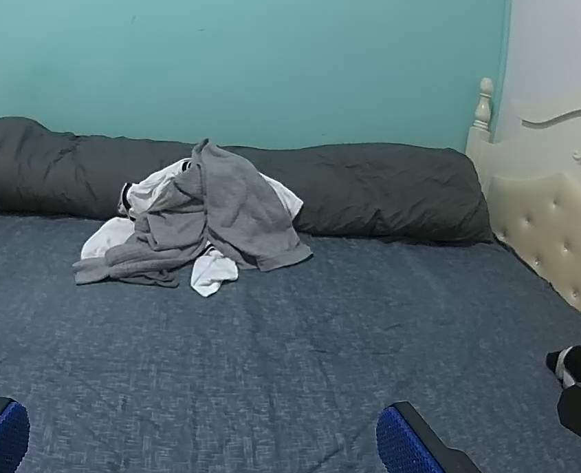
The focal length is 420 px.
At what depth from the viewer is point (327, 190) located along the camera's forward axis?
1249mm

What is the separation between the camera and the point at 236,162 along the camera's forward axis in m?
1.14

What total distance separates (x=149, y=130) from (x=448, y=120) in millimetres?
1130

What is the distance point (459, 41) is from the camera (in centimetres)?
143.8

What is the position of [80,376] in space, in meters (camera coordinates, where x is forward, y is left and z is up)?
(0.565, 0.318, -0.216)

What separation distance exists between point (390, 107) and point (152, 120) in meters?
0.85

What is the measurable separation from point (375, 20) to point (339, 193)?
2.207ft

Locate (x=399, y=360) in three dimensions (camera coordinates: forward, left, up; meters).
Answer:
(0.782, -0.219, -0.234)

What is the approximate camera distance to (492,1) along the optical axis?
138.5cm

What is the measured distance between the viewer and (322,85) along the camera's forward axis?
1.41 m

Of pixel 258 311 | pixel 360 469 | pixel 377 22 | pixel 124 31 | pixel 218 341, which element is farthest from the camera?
pixel 377 22

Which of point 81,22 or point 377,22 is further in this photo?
point 377,22

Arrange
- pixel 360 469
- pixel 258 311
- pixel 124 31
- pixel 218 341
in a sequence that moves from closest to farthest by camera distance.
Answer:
pixel 360 469 < pixel 218 341 < pixel 258 311 < pixel 124 31

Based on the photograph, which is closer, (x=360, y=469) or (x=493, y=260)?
(x=360, y=469)

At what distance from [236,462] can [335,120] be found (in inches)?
48.07

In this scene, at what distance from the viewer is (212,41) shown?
1.27 metres

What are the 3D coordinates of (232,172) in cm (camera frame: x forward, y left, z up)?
(110.9, 15.2, 17.1)

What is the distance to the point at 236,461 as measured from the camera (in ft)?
1.67

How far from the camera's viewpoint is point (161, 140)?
1.25 m

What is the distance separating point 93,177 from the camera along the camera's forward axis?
104.1 centimetres

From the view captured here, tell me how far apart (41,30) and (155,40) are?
0.40 m

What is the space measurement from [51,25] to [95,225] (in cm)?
73.7

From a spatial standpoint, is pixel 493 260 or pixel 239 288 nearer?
pixel 239 288
